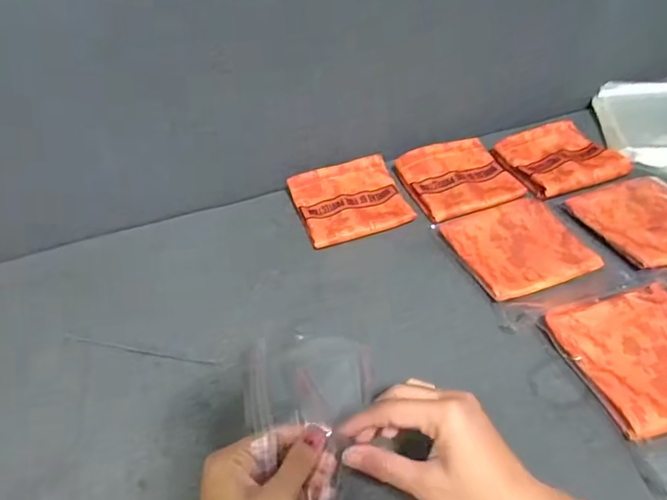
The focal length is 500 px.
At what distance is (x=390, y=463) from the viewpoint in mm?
309

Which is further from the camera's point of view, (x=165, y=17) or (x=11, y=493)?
(x=165, y=17)

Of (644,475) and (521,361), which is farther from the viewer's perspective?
(521,361)

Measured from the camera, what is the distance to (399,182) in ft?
2.049

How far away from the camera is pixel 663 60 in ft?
2.405

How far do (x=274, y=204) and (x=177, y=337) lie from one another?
217 millimetres

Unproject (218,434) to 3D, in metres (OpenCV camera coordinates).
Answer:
(-0.094, 0.151, 0.406)

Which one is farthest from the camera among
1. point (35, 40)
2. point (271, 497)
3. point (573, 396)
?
point (35, 40)

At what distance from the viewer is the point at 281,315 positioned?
0.482m

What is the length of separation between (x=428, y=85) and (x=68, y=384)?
58.4 cm

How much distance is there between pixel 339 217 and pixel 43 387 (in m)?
0.343

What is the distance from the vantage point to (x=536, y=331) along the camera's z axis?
17.55 inches

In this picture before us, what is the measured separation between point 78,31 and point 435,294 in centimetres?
62.2

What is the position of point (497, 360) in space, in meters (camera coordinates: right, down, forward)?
(0.144, 0.097, 0.433)

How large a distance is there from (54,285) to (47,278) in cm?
1.7

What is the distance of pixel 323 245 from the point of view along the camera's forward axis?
1.836ft

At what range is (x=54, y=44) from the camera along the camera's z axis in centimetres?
69.0

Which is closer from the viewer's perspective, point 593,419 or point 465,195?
point 593,419

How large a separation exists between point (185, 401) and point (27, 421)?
13.7 cm

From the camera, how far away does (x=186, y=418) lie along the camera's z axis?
0.418 m

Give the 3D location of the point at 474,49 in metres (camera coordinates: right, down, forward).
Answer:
(0.190, -0.272, 0.669)

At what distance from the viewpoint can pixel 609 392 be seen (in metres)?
0.386

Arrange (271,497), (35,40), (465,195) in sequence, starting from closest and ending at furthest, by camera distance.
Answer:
(271,497)
(465,195)
(35,40)
